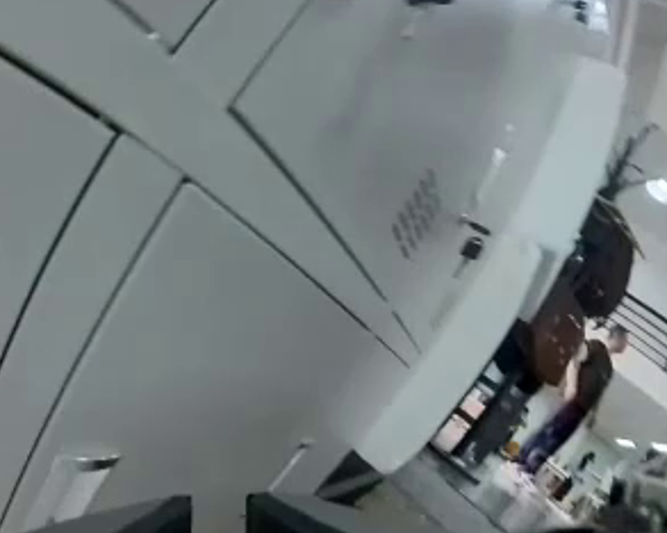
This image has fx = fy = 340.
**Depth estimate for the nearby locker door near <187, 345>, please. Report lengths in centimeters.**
About 15.8 centimeters.

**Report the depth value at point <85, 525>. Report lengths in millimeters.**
About 53 millimeters.

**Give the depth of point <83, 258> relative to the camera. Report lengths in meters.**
About 0.098 meters.

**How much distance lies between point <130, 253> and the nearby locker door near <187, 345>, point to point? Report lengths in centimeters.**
About 6.4 centimeters.

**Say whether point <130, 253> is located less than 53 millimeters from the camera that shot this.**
No.

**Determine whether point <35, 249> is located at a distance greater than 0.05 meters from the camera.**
Yes.

